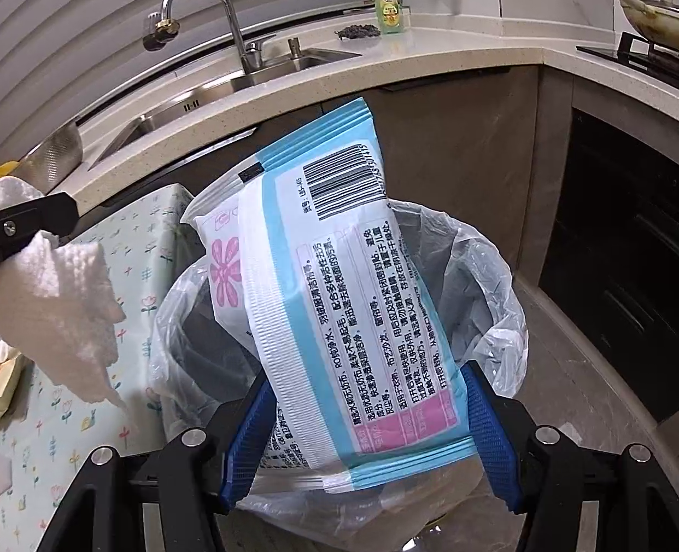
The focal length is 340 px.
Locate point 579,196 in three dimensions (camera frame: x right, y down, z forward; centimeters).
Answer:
(56.1, -19.4, 64.1)

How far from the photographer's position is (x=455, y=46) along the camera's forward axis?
51.7cm

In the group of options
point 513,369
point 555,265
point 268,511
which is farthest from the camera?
point 555,265

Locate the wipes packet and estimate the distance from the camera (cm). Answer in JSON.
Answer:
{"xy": [347, 301], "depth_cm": 8.8}

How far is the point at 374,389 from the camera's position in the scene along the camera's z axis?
0.089 meters

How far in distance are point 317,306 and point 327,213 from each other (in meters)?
0.026

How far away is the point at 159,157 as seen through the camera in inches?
17.73

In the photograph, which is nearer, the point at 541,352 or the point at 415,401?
the point at 415,401

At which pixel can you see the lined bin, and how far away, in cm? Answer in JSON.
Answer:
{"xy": [500, 301], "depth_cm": 19.3}

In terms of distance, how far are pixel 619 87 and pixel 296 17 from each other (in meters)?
0.929

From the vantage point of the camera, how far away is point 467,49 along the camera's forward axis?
1.619 feet

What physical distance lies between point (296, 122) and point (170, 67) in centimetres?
68.7

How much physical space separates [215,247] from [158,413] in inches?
6.21

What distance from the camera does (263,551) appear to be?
200 mm

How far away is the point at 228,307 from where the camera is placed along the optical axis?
10.3cm

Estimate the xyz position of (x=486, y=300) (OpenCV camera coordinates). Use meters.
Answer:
(0.097, 0.016, 0.210)

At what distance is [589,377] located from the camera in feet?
2.510

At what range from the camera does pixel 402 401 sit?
9.0 centimetres

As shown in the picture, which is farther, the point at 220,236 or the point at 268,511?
the point at 268,511
